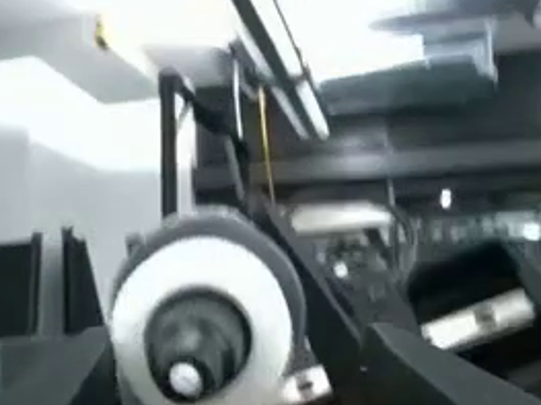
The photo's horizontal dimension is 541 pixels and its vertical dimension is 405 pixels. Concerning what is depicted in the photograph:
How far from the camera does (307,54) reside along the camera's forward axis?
3.926 m

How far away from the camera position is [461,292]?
236mm

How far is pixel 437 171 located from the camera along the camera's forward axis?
4673 millimetres

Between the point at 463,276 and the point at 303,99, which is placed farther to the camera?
the point at 303,99

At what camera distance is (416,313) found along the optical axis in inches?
9.20

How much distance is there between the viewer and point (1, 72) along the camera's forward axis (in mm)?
4037

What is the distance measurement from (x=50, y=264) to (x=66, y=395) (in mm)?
4054

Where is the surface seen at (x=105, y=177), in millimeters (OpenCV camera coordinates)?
(-1019, -152, 4052)

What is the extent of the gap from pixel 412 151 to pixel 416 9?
4.104 ft

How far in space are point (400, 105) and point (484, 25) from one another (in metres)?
0.826

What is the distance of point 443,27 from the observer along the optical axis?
393.8 cm

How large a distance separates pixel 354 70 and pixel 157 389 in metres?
4.172

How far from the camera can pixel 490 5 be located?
370.5cm

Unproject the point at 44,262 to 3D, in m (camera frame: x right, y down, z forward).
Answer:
(-1.366, 0.358, 3.888)

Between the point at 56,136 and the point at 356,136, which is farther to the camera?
the point at 356,136

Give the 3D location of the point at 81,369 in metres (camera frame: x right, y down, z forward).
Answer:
(-0.024, 0.021, 0.083)

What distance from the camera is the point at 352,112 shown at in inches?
185.78

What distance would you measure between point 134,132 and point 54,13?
926mm

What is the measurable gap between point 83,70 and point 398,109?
2121mm

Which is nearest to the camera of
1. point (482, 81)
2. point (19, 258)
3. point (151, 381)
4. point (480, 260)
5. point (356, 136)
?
point (151, 381)

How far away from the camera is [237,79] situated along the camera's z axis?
168.32 inches

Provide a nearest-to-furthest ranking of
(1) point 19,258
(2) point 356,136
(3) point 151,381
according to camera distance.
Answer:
(3) point 151,381, (1) point 19,258, (2) point 356,136

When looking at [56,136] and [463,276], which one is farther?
[56,136]
